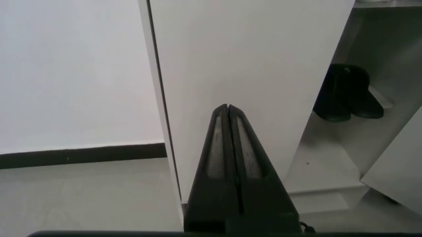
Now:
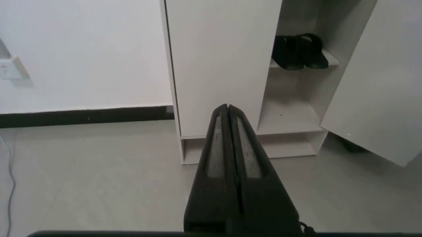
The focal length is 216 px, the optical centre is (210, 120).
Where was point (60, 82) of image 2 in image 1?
[28, 120]
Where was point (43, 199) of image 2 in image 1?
out of view
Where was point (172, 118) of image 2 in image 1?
[170, 156]
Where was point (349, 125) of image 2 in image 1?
[406, 190]
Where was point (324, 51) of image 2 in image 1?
[370, 88]
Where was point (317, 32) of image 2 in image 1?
[357, 58]
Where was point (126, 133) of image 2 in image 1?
[114, 177]
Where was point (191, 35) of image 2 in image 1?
[193, 90]
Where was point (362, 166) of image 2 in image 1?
[412, 227]
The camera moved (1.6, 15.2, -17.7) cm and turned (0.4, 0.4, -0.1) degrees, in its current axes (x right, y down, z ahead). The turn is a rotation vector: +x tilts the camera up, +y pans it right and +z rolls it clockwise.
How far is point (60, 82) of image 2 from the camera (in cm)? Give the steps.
In image 1: (28, 120)
Lens distortion: small
With the camera's turn undone = (28, 120) rotated by (-0.4, -0.4, 0.1) degrees = (25, 121)
Parallax in y = 121 - 82 = 39 px
Pixels from centre = 121 - 120 = 1 px
Depth = (focal length · move down - pixels from centre · move ahead) / parallax = (216 · 15.2 - 1 · (-17.7)) / 39 = (3283.2 - (-17.7)) / 39 = 3300.9 / 39 = 84.6 cm
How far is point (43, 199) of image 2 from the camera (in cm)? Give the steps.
In image 1: out of view, so can't triangulate
Depth by eye ≈ 72.2 cm
